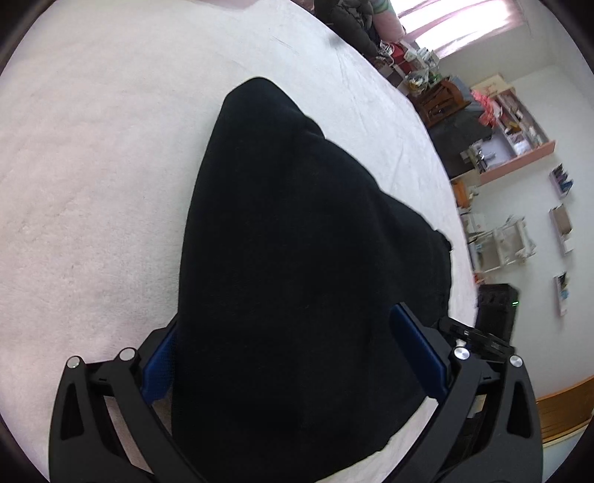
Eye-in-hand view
Prompt: Need the closer of the point at column 276, row 170 and the wide bed at column 111, row 167 to the camera.
Response: wide bed at column 111, row 167

Prompt: Is the point at column 100, row 255 nearer to the point the photo was taken from than the point at column 149, row 189? (Y/N)
Response: Y.

Prompt: Let me know the depth of the point at column 343, row 57. Measure in mm. Number only.
Response: 531

Prompt: Report the point-to-point distance between the wide bed at column 111, row 167 and the point at column 149, row 189. Measure in mm. Number only.
Response: 29

Prompt: Measure the point at column 100, row 255 to the point at column 107, row 237, straight line. Measure in mm. Number only.
Response: 10

Prompt: From the camera's point of view, is the point at column 401, row 334 or the point at column 291, row 275 farther away?
Response: point at column 291, row 275

Prompt: How far does the camera sit from the point at column 107, row 237? Measure in mm. Number only.
Response: 85

